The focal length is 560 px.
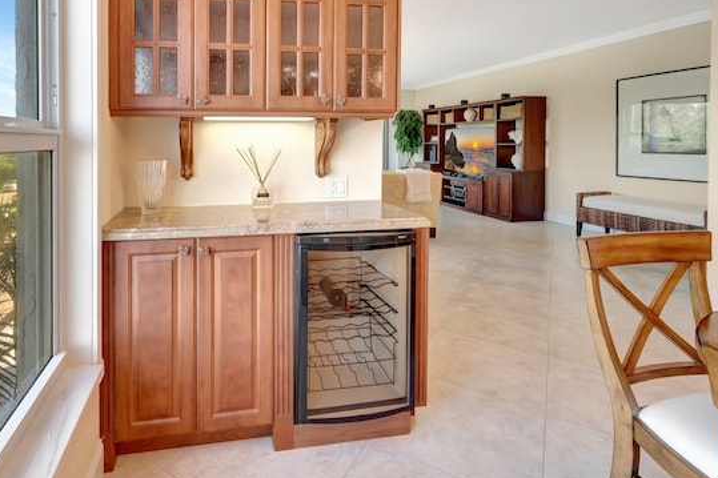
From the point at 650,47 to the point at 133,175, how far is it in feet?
21.2

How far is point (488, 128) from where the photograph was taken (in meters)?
9.83

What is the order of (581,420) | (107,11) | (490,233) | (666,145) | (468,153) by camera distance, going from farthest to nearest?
(468,153) > (490,233) > (666,145) > (581,420) > (107,11)

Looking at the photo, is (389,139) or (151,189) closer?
(151,189)

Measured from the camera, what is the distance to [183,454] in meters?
2.18

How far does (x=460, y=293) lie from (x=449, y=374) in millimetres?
1738

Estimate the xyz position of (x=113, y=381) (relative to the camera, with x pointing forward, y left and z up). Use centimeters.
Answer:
(207, 90, -52)

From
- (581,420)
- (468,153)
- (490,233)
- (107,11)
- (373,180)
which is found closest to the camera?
(107,11)

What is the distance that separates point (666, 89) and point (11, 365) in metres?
7.05

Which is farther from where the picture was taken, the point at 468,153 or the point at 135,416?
the point at 468,153

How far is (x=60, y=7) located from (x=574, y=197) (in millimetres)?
7754

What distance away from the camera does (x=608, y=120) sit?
7.49m

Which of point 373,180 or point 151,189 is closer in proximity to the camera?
point 151,189

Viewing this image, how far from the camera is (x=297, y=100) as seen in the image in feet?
7.76

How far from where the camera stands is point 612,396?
154 centimetres

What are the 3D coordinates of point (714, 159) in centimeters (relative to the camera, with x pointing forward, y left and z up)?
(381, -244, 55)

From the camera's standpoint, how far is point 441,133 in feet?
37.8

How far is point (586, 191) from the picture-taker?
8038mm

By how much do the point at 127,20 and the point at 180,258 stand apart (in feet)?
3.11

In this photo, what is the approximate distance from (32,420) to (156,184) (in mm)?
1128

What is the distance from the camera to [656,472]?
203 centimetres

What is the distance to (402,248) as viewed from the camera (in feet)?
7.41

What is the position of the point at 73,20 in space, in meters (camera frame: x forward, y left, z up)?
(1.80, 0.91, 0.70)
